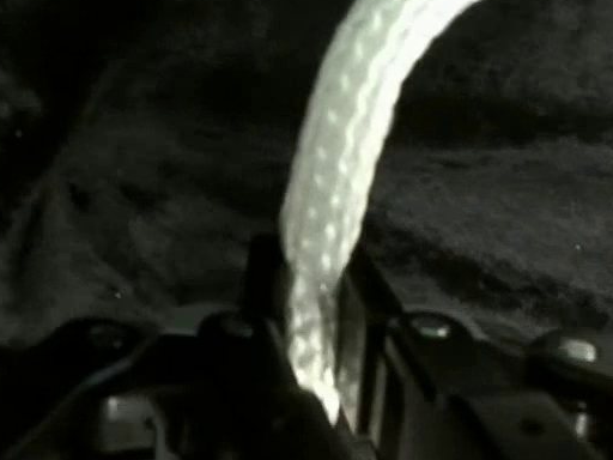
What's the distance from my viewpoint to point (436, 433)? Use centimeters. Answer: Roughly 12 cm from the viewpoint.
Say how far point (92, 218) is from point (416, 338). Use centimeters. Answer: roughly 10 cm
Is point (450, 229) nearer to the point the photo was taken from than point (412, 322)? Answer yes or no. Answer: no
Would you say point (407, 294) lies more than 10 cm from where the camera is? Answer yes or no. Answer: yes
